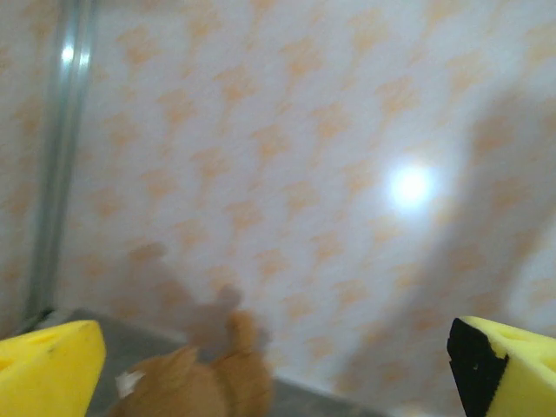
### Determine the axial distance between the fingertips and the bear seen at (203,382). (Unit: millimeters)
215 mm

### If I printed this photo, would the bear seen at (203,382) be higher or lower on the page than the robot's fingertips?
lower

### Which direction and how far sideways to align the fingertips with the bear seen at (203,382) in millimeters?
92 mm to the left

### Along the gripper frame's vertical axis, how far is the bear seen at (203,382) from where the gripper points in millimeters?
306 mm down

